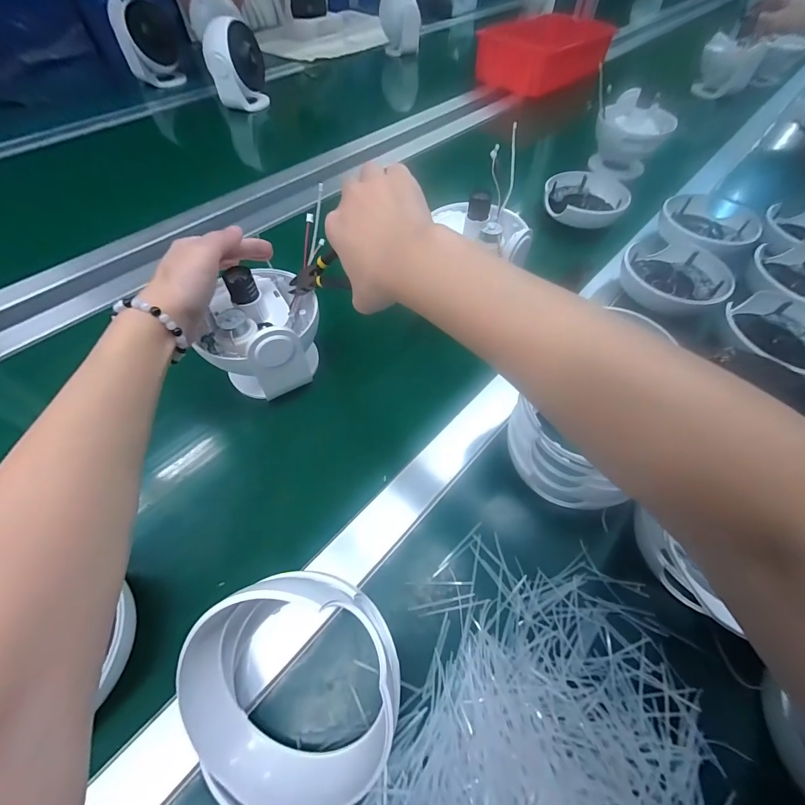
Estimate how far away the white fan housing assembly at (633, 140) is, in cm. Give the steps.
Opposite edges: (655, 101), (601, 171)
True size ≈ 15.1 cm
Size in pixels = sqrt((655 - 601)^2 + (171 - 101)^2) = 88 px
Focal length ≈ 370 px
Distance = focal length * true size / size in pixels = 370 * 15.1 / 88 = 63.5 cm
